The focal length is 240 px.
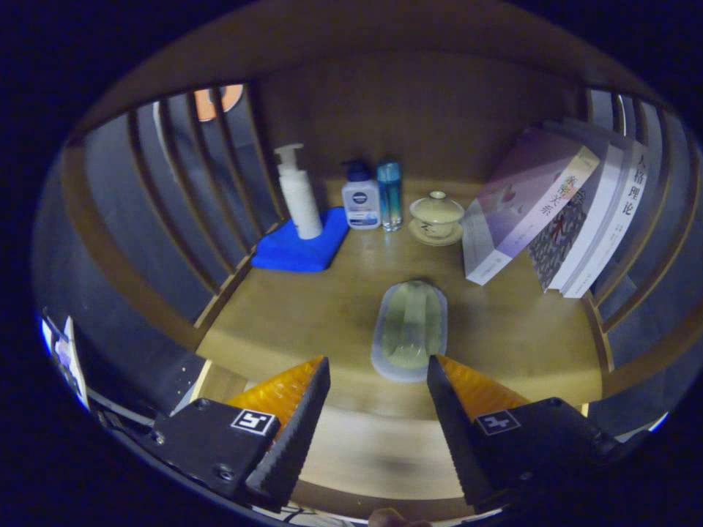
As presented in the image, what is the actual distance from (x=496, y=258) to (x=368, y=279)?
17.0 centimetres

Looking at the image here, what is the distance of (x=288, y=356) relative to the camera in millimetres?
246

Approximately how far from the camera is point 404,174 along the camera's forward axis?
1.146 ft

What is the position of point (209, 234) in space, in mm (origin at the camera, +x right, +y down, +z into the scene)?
(-204, -47, 287)

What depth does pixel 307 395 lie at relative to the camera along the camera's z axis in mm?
95

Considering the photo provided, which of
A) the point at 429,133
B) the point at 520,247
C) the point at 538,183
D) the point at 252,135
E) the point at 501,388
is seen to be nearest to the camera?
the point at 501,388

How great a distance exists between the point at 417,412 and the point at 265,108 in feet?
1.764

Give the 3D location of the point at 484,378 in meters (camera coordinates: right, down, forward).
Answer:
(0.068, 0.070, 0.095)

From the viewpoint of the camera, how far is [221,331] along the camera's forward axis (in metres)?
0.282

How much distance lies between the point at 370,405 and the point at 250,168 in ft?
1.449

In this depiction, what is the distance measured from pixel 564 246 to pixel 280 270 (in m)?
0.405

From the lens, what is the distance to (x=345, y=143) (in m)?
0.335

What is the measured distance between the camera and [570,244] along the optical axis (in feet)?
0.592

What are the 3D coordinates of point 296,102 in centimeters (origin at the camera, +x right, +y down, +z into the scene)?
(-10.3, -30.3, 28.9)

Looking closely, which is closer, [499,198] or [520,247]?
[520,247]

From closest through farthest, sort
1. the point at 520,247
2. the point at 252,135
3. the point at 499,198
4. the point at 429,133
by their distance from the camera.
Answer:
the point at 520,247 → the point at 499,198 → the point at 429,133 → the point at 252,135

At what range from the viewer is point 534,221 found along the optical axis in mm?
184

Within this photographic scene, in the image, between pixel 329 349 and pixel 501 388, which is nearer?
pixel 501 388

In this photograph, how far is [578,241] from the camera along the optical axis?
6.63 inches

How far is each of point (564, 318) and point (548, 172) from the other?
20.8 cm

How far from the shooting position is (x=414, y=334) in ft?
0.619

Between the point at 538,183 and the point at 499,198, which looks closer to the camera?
the point at 538,183

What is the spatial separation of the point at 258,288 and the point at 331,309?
127 millimetres
